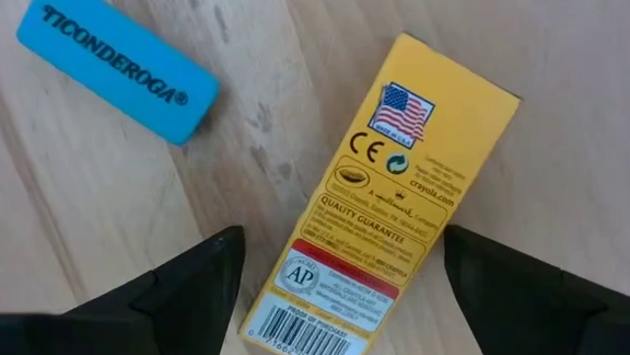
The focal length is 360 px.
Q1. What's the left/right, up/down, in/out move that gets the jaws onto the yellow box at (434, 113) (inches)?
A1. right by 0.9, up by 1.5, back by 0.1

